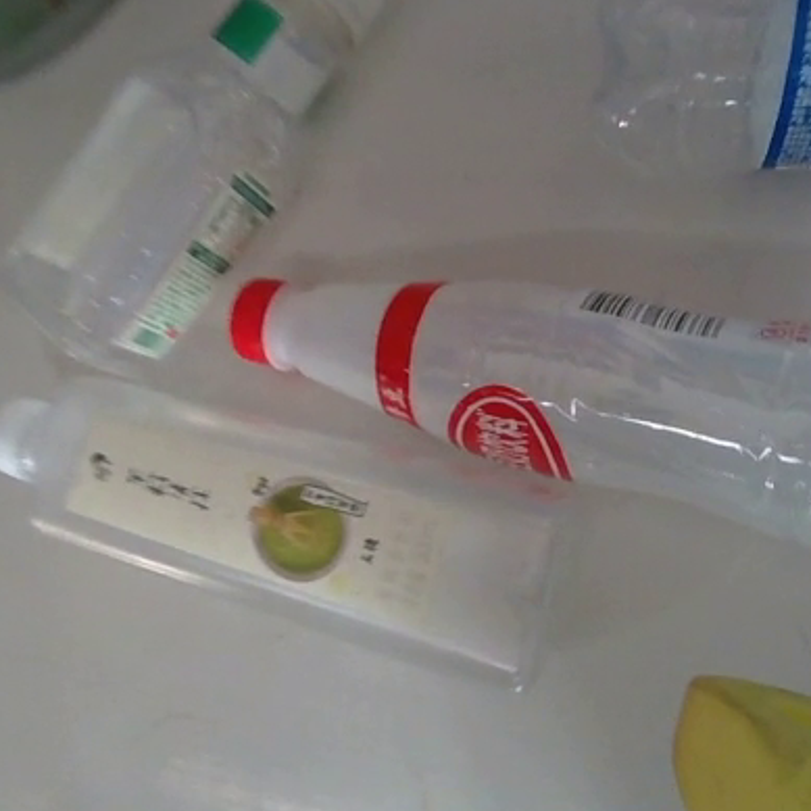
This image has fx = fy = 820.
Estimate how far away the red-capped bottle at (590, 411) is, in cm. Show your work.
Physical size ≈ 4.9 cm
Endpoints: (578, 480), (612, 297)
Size in pixels = sqrt((612 - 578)^2 + (480 - 297)^2) = 186 px
Distance from the camera = focal length * physical size / size in pixels = 820 * 4.9 / 186 = 21.6 cm
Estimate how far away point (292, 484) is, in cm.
23.5
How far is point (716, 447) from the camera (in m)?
0.20
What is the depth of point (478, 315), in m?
0.23
